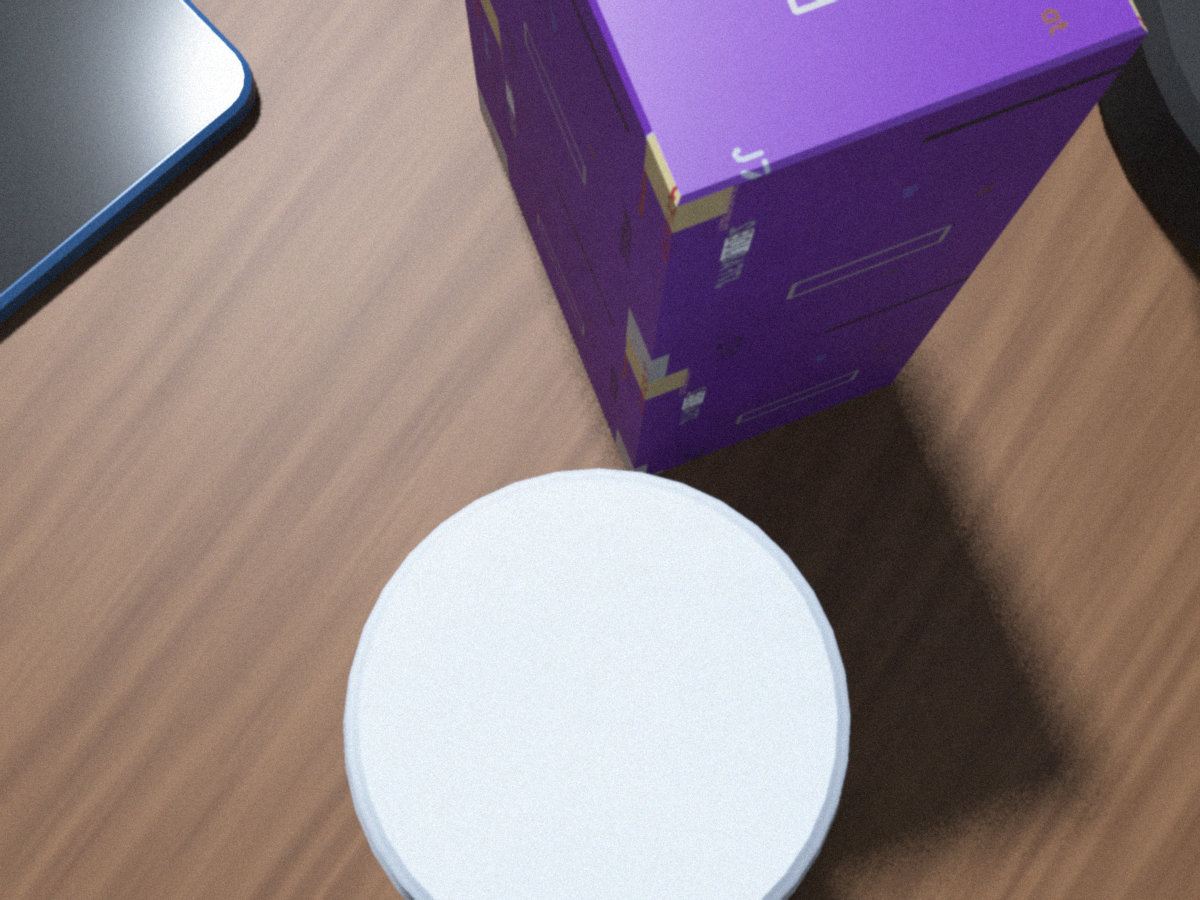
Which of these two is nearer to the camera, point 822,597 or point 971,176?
point 971,176

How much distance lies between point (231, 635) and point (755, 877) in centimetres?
16.6

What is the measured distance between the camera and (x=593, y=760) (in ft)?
0.675

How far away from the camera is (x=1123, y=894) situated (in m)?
0.328

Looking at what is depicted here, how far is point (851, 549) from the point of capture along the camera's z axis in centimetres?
34.3

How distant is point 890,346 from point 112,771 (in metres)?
0.178

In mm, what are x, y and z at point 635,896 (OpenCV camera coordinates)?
(4, 56, 202)

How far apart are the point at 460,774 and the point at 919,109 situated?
3.89 inches

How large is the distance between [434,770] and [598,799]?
21 mm

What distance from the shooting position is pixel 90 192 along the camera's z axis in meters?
0.349

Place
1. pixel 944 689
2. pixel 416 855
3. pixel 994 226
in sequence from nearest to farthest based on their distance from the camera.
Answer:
pixel 416 855 → pixel 994 226 → pixel 944 689

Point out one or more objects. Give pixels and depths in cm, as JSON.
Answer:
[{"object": "jar", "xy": [597, 702], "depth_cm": 20.7}]

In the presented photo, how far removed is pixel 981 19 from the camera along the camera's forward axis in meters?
0.191

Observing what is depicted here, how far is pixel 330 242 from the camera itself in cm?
35.6

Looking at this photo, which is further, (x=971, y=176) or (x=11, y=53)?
(x=11, y=53)

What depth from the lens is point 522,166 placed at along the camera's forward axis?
0.323 metres

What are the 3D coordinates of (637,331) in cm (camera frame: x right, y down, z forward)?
(0.6, -1.9, 25.3)

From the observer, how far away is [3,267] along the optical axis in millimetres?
345
